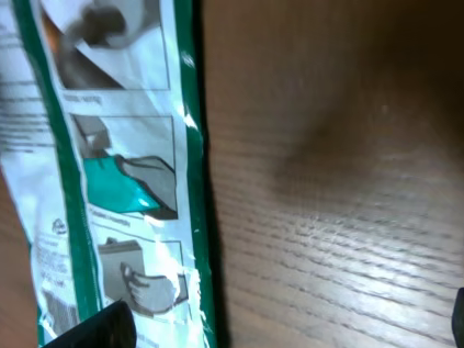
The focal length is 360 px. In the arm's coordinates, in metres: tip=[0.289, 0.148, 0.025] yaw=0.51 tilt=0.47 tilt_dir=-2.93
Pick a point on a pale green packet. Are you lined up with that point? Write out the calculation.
Pale green packet: pixel (86, 69)
Spot straight below the gripper: (329, 266)
Error right in the picture ~ -0.105 m
Error up in the picture ~ 0.068 m
Picture right, in the arm's axes = (cos(yaw), sin(yaw)) = (cos(0.51), sin(0.51)) = (0.873, 0.488)
Picture up, in the arm's axes = (-sin(yaw), cos(yaw)) = (-0.488, 0.873)
Move = error right * picture right + error up * picture up = -0.105 * (0.873, 0.488) + 0.068 * (-0.488, 0.873) = (-0.125, 0.008) m
Goal = tip + move = (0.289, 0.148) + (-0.125, 0.008) = (0.164, 0.156) m
Distance to move = sqrt((-0.125)**2 + 0.008**2) = 0.125 m
Lined up (within 0.02 m)? 0.125 >= 0.02, so no
